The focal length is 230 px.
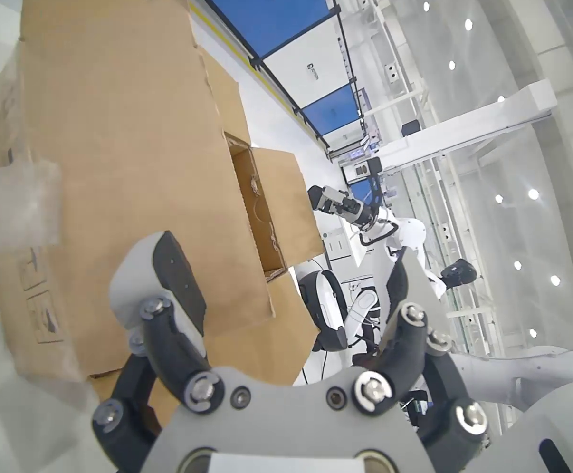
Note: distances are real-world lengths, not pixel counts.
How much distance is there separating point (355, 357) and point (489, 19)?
6053 millimetres

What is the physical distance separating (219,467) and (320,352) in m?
2.525

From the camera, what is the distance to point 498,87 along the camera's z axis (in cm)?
384.3

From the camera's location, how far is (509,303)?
15.956 feet

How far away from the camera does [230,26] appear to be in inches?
85.59

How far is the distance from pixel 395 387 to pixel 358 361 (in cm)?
300.4

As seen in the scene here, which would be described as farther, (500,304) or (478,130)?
(500,304)

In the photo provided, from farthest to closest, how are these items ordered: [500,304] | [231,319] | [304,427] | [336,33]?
[500,304]
[336,33]
[231,319]
[304,427]

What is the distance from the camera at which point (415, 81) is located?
192.69 inches

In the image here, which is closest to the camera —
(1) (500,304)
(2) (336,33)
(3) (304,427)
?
(3) (304,427)

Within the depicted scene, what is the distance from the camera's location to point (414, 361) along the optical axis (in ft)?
0.214

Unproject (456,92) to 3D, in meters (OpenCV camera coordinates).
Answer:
(3.648, -3.091, 4.582)

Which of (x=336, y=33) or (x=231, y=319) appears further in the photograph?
(x=336, y=33)

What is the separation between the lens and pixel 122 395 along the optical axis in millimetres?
69

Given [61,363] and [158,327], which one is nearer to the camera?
[158,327]

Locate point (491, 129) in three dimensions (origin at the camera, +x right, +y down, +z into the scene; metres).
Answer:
(3.698, -1.938, 3.812)

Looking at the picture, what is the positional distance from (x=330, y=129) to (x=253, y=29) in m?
2.612

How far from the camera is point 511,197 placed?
4579 millimetres

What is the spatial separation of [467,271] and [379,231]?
1.681 metres

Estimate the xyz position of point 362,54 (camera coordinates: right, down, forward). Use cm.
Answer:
(165.8, -398.5, 479.9)

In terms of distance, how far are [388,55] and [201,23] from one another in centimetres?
458.0

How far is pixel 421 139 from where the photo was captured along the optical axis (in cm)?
448.8

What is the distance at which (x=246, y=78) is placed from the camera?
8.124ft
